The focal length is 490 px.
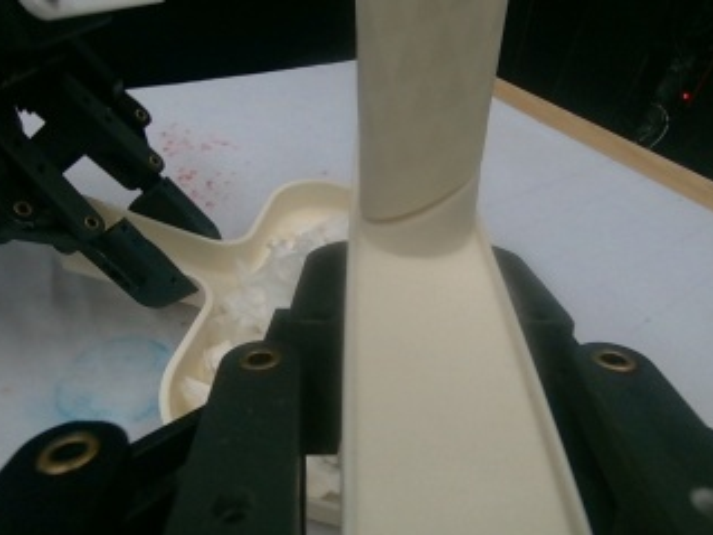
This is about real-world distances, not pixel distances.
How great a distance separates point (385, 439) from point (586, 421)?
27 mm

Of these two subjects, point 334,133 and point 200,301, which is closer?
point 200,301

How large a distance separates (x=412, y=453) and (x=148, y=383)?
166 mm

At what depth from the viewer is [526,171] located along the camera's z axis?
0.367 metres

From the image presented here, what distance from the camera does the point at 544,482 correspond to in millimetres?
59

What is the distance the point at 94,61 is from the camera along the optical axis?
0.652ft

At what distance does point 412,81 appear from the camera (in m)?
0.077

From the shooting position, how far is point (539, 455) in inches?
2.43

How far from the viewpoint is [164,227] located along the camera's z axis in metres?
0.213

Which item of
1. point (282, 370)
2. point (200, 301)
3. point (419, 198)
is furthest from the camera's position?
point (200, 301)

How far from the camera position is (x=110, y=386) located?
0.647ft

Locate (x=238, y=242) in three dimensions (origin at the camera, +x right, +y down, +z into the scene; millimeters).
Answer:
(-54, -11, 223)

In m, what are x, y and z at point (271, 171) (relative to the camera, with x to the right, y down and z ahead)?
(-0.057, -0.065, 0.333)

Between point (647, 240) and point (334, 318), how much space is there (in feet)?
0.981

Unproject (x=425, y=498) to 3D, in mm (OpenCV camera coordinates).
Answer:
(8, 28, 58)

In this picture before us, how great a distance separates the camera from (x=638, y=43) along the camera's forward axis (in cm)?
132.3

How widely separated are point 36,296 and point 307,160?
18.8 cm

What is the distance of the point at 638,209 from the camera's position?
0.337 metres

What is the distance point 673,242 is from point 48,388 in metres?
0.353

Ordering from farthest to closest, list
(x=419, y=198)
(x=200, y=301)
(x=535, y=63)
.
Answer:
1. (x=535, y=63)
2. (x=200, y=301)
3. (x=419, y=198)

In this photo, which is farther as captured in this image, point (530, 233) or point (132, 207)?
point (530, 233)
